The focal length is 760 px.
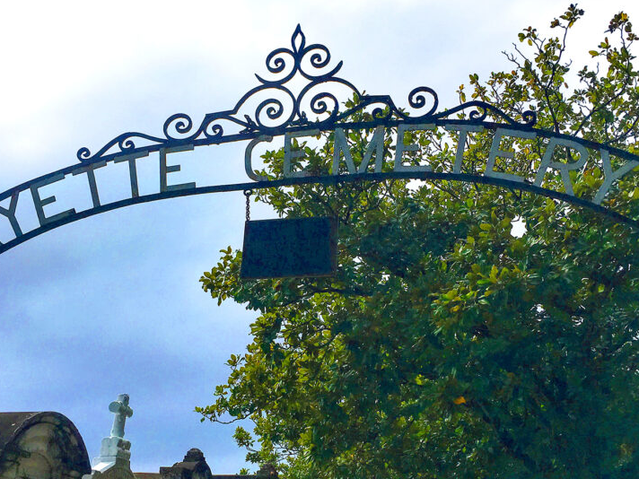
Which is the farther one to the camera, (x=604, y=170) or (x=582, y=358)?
(x=582, y=358)

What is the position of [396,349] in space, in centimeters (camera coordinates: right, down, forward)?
(129, 185, 1266)

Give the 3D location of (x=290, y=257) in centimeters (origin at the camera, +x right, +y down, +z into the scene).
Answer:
(-23, 15, 606)

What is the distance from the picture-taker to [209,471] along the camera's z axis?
59.0 feet

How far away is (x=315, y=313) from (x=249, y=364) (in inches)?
68.4

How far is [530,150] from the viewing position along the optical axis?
1419 centimetres

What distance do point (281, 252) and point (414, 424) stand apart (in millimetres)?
10867

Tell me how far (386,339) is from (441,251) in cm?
170

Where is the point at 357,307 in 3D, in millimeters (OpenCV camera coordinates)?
(666, 1184, 13183)

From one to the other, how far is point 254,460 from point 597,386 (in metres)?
11.4

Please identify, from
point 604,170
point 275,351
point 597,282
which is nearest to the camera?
point 604,170

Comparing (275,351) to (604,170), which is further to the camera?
(275,351)

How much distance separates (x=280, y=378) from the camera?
1437 centimetres

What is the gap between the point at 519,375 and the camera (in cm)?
1127

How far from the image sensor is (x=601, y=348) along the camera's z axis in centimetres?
1203

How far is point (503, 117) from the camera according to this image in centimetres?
600

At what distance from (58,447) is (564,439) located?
26.4 ft

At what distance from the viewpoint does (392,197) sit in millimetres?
14204

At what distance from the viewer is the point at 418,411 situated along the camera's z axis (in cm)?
1227

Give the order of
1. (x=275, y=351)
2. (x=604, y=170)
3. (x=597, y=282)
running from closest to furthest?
(x=604, y=170)
(x=597, y=282)
(x=275, y=351)

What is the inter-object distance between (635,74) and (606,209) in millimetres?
8079

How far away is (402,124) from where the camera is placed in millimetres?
6250
